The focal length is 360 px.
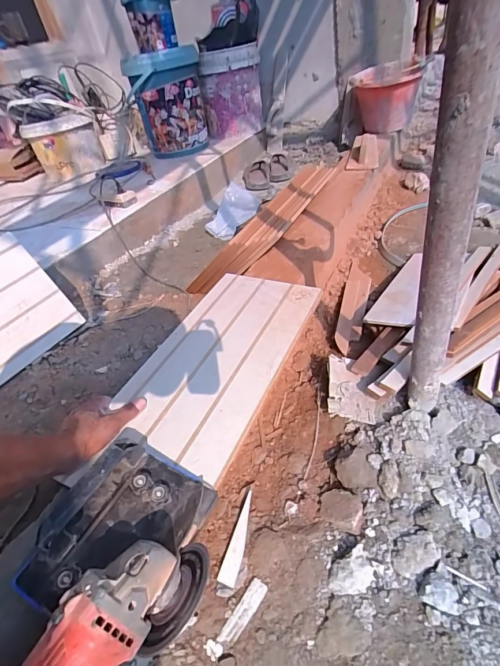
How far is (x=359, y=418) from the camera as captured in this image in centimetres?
56.8

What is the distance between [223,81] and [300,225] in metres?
1.120

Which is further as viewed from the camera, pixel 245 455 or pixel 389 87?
pixel 389 87

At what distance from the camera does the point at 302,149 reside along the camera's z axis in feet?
6.008

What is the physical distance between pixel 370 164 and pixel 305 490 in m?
1.087

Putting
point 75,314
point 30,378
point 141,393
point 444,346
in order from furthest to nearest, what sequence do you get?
point 75,314, point 30,378, point 141,393, point 444,346

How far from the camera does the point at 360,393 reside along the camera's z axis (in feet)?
1.956

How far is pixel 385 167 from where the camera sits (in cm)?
136.2

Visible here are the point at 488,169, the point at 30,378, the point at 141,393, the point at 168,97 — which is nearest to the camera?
the point at 141,393

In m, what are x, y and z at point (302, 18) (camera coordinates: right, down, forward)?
(0.217, -1.305, 1.514)

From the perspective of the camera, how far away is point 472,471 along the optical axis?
20.17 inches

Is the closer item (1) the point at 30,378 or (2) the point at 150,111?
(1) the point at 30,378

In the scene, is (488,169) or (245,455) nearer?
(245,455)

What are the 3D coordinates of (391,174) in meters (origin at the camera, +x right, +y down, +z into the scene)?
(0.543, -0.607, 1.396)

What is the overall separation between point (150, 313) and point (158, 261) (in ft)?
1.107

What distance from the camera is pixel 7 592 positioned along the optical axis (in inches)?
15.31

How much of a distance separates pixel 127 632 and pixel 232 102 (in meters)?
1.903

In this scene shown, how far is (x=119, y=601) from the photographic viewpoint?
0.296 meters

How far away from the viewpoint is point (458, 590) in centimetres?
41.3

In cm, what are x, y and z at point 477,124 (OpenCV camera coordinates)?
(18.5, -16.9, 29.6)

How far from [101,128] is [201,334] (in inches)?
67.47

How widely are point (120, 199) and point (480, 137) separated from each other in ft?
3.832

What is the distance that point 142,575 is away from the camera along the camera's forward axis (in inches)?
12.46
